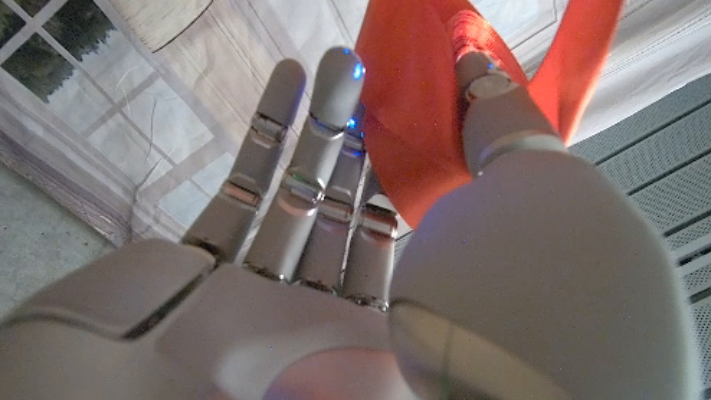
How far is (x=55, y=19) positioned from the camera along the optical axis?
42.1 centimetres

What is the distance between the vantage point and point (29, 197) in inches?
21.97

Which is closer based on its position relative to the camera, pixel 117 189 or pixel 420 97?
pixel 420 97

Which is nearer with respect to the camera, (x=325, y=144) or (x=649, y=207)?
(x=325, y=144)

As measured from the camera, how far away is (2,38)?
0.422 meters

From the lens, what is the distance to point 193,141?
535mm

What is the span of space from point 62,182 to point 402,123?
0.672 meters

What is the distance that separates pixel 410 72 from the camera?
0.108 metres

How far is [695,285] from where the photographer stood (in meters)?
1.066

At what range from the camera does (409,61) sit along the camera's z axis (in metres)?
0.108

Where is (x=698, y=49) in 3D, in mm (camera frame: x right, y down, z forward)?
(611, -247, 593)

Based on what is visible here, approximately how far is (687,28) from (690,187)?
3.334ft

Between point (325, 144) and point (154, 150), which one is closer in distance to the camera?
point (325, 144)

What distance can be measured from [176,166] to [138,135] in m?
0.069

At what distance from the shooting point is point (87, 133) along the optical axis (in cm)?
50.4

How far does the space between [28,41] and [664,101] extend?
2.172 metres

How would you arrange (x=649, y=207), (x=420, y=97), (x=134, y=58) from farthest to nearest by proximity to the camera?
1. (x=649, y=207)
2. (x=134, y=58)
3. (x=420, y=97)

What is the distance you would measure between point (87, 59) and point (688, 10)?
934 mm

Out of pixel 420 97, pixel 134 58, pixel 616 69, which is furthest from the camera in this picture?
pixel 616 69

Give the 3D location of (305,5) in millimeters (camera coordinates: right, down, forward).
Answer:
(-70, -253, 457)

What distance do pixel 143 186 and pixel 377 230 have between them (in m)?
0.587

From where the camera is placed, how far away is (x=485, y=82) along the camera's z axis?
0.322 ft

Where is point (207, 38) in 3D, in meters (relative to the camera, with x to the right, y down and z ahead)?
(-0.211, -0.213, 0.459)
